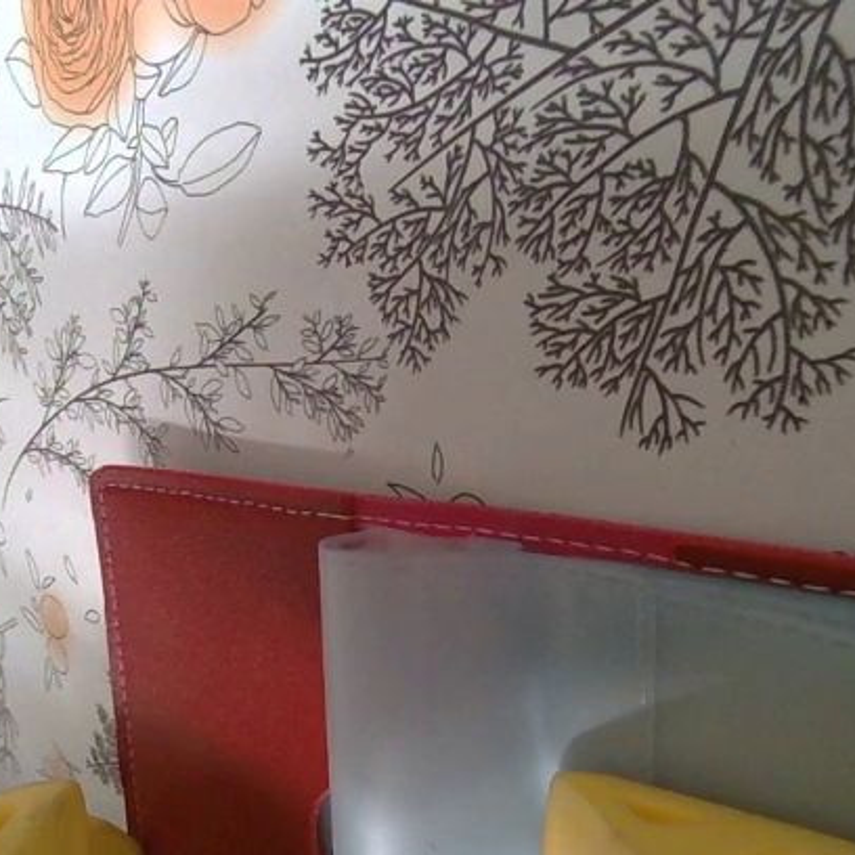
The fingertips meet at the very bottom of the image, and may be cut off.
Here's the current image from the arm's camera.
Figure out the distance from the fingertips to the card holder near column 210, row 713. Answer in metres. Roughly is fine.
0.05 m.
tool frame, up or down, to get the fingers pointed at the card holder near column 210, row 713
Down.
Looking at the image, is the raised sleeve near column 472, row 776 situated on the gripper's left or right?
Right.
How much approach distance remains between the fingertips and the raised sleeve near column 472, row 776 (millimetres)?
8 mm.
